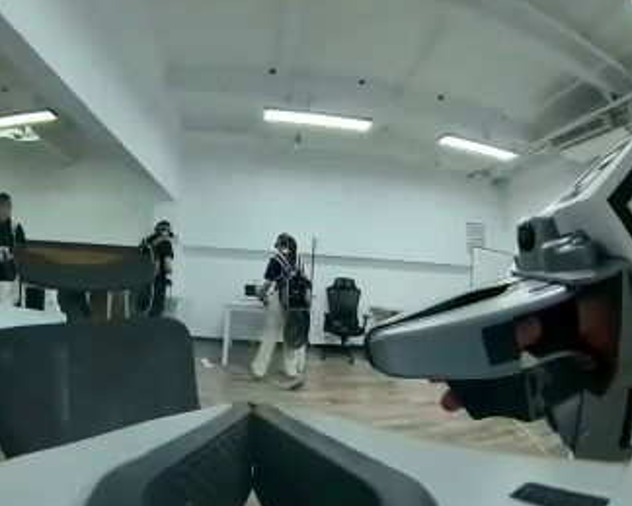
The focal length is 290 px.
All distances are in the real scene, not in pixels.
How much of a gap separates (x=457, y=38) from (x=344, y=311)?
370.4 centimetres

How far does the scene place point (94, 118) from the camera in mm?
1634

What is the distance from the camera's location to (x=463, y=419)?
2.343 metres

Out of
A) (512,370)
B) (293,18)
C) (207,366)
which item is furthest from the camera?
(207,366)

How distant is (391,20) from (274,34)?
3.755 ft

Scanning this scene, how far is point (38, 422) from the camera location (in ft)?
1.042

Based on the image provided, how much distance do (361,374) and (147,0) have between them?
4554 millimetres

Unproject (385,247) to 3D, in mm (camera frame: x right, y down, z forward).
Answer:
(1122, -96, 4862)

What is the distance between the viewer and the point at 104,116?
1726 mm

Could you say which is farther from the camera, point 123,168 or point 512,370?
point 123,168

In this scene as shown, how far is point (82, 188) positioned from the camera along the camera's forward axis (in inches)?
144.67

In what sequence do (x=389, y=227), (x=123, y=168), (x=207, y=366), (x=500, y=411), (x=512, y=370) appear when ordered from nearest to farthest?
(x=512, y=370) < (x=500, y=411) < (x=207, y=366) < (x=123, y=168) < (x=389, y=227)

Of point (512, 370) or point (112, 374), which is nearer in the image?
point (512, 370)

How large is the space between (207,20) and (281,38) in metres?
0.762

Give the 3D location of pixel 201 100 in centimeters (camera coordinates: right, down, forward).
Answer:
(-139.4, -199.7, 337.9)

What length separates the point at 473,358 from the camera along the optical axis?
0.134 metres

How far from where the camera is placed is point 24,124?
2446 mm

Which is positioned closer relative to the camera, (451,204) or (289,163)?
(289,163)

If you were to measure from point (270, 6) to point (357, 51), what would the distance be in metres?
1.063

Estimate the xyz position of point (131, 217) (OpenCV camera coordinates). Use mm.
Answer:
(-2755, -560, 3882)

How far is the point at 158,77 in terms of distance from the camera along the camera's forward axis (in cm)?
268.4

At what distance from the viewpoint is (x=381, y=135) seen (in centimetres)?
439.6

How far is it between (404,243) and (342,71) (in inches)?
111.23
